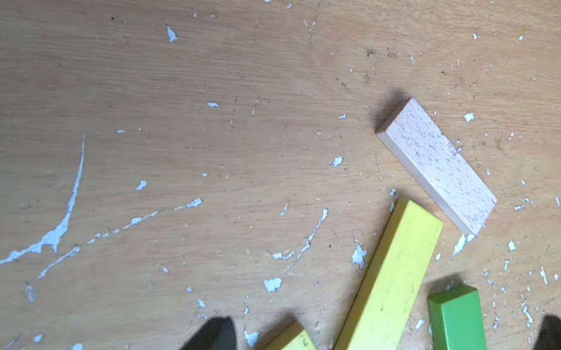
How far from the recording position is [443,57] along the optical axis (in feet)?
0.827

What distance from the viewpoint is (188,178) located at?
0.709 feet

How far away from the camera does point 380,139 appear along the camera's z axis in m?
0.242

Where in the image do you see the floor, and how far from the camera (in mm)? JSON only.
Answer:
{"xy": [57, 232], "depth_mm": 205}

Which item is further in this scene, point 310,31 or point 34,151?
point 310,31

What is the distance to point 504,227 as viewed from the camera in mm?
265

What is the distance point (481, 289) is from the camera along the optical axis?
0.260 meters

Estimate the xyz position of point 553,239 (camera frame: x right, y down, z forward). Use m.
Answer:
(0.206, 0.048, 0.276)

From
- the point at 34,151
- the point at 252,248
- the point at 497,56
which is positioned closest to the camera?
the point at 34,151

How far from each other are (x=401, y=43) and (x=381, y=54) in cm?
1.7

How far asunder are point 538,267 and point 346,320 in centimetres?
15.4

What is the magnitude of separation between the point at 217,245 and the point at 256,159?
0.144ft

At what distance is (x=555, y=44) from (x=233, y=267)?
11.36 inches

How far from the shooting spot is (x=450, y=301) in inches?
9.36

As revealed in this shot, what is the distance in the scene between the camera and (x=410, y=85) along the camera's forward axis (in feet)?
0.808

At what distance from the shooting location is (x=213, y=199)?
0.219 meters

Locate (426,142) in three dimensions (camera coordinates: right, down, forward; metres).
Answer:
(0.091, -0.018, 0.234)

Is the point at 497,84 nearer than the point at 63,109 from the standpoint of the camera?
No
